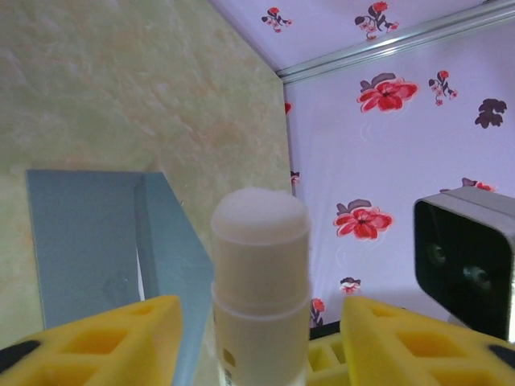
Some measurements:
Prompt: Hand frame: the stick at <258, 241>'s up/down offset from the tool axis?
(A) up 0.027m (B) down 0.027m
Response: (A)

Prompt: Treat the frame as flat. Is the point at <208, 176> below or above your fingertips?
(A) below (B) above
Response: (B)

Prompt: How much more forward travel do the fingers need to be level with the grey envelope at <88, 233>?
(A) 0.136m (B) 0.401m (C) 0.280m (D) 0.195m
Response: (A)

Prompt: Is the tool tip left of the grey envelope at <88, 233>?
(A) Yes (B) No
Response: (B)

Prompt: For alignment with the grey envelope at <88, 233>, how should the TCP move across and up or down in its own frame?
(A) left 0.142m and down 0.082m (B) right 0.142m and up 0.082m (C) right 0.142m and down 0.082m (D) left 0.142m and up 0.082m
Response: (A)

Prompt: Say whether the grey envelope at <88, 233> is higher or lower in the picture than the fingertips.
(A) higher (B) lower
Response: (A)

